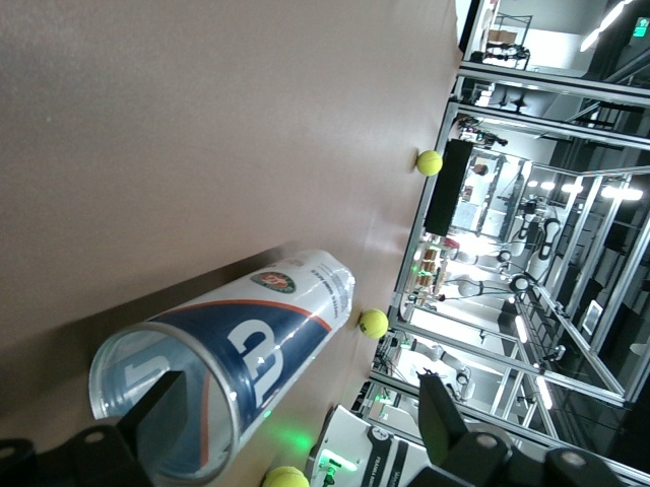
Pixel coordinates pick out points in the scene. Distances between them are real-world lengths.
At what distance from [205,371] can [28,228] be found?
3.95 inches

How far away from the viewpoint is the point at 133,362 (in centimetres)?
18.7

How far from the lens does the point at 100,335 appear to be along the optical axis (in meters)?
0.174

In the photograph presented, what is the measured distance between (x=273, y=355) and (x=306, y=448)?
2.097 feet

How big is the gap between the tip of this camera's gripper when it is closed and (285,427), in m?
0.426

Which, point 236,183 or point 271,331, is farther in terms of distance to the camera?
point 236,183

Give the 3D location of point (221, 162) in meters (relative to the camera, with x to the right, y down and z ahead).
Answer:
(-0.060, -0.048, 0.224)

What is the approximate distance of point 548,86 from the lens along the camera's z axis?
1.235m

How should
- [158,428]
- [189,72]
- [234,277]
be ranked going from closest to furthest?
1. [158,428]
2. [189,72]
3. [234,277]

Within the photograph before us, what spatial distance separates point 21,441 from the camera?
10.7 centimetres

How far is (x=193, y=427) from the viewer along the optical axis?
0.180 meters

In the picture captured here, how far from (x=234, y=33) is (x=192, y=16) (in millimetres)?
32

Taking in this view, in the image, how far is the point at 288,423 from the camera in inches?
21.61

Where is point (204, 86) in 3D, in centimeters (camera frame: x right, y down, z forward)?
(-6.0, -7.9, 19.2)

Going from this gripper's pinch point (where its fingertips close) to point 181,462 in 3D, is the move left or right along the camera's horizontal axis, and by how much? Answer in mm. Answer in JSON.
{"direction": "left", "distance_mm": 54}

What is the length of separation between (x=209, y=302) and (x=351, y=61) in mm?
286

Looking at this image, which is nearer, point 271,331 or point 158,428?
point 158,428

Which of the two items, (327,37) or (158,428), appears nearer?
(158,428)

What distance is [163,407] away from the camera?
13.2 cm

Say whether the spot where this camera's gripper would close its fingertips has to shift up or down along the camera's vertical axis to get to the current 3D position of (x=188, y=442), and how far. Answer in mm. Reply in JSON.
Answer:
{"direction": "down", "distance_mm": 26}

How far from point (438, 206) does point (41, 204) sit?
1996 millimetres

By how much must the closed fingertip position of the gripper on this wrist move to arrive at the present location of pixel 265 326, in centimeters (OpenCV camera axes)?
(-2.2, -2.2, 3.6)

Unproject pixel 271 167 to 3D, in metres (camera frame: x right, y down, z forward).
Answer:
(-0.041, -0.058, 0.284)

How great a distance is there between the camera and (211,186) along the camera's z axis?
22.2cm

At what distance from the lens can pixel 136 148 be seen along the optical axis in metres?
0.164

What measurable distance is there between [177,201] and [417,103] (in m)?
0.728

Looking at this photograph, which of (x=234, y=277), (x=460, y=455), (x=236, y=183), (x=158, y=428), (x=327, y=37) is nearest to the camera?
(x=460, y=455)
